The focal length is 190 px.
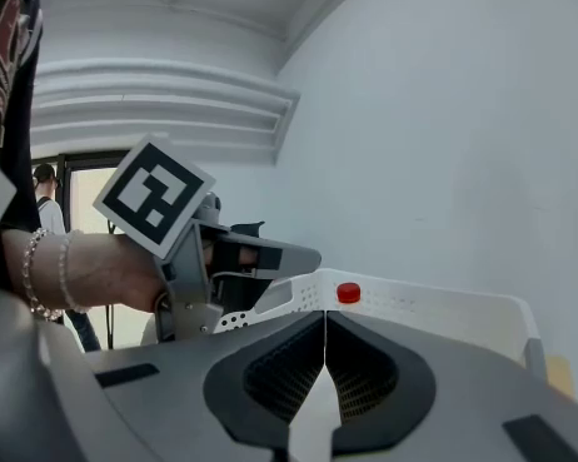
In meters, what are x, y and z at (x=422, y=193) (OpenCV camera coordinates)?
(0.533, -0.146, 0.630)

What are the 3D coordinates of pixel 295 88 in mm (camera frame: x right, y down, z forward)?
(10, -1144, 1291)

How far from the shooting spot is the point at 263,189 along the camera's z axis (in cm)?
168.9

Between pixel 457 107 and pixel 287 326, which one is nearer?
pixel 287 326

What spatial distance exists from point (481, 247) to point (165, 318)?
824 millimetres

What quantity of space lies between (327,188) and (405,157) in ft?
1.762

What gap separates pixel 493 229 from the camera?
40.9 centimetres

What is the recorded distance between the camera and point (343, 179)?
1005mm

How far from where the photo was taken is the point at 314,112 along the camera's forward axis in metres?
1.136

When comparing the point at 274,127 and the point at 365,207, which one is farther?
the point at 274,127

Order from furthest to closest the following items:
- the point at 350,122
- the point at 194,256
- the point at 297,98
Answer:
the point at 297,98, the point at 350,122, the point at 194,256

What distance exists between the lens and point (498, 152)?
0.348 metres

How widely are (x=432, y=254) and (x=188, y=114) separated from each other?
188.8 centimetres

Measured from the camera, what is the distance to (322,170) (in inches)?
45.17

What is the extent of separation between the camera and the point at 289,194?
152.6cm

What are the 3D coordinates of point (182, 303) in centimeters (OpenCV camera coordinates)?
(-8.1, 5.4, 13.5)

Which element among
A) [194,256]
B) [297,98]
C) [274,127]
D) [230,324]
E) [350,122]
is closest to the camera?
[194,256]

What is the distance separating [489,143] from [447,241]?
1.300ft

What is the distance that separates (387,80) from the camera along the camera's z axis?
647 millimetres

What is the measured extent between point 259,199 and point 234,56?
1379mm

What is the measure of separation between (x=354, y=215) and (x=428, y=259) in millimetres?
445

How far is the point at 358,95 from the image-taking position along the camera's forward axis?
81.0 cm
